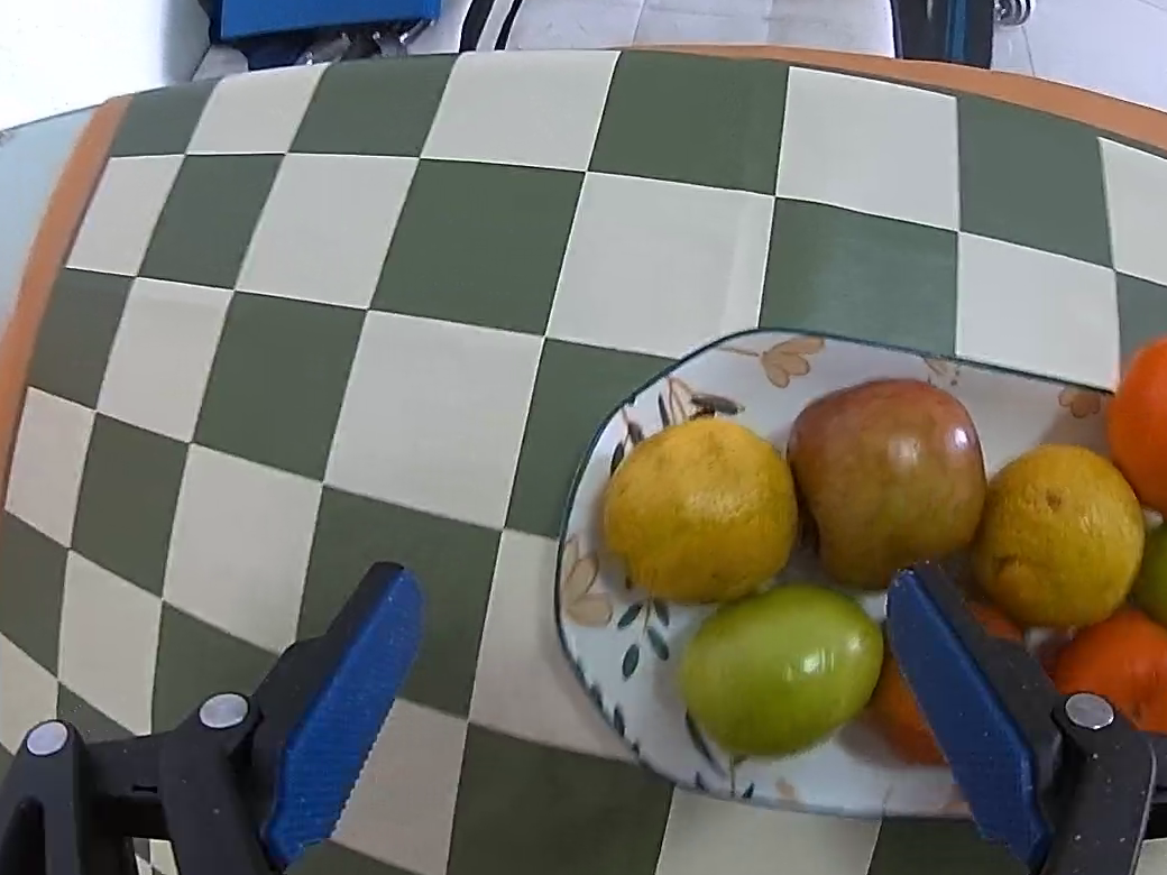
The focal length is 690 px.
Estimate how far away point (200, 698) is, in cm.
23.5
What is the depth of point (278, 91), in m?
0.314
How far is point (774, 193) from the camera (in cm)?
27.6
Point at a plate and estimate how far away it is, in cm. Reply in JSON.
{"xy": [624, 643], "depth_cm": 21.8}
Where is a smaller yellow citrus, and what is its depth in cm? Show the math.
Pixel: (699, 506)
Endpoints: (603, 508), (796, 508)
Size in the image = 796 - 603 = 193 px
True size ≈ 5.5 cm
Depth = focal length * true size / size in the image = 690 * 5.5 / 193 = 19.7 cm
